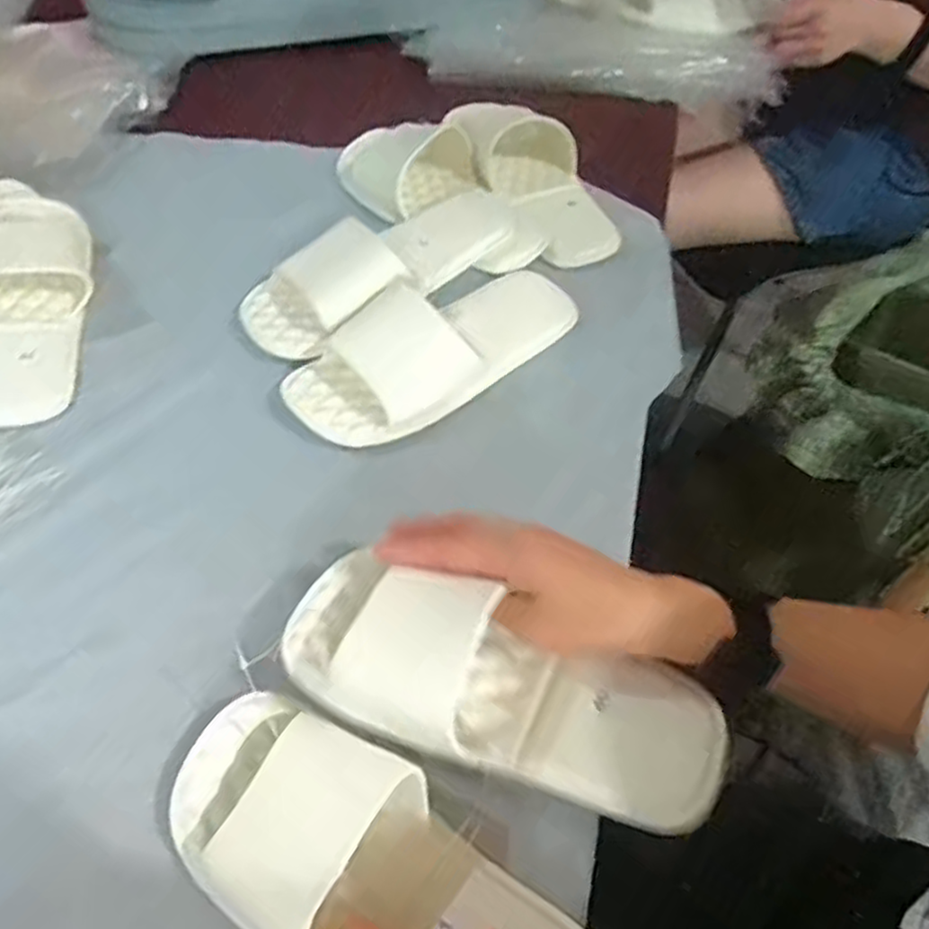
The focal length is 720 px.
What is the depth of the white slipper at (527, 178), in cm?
70.2
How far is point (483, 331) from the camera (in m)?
0.531
